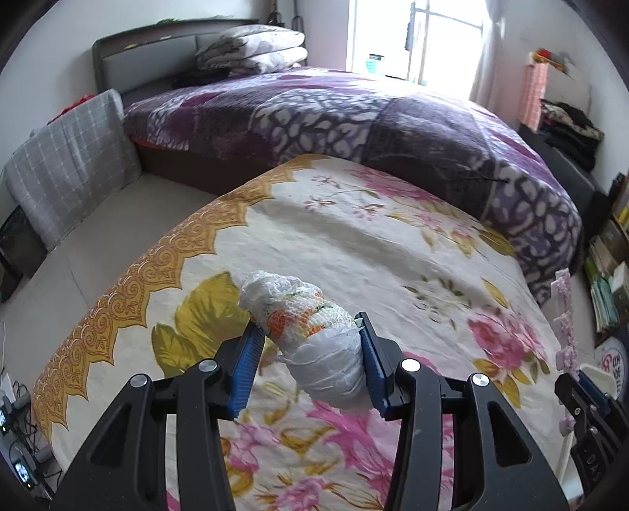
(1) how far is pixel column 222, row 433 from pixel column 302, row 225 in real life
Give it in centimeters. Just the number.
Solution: 25.3
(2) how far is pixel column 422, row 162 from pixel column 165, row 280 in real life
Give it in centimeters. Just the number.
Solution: 45.0
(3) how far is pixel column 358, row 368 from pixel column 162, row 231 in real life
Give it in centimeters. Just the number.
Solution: 82.0
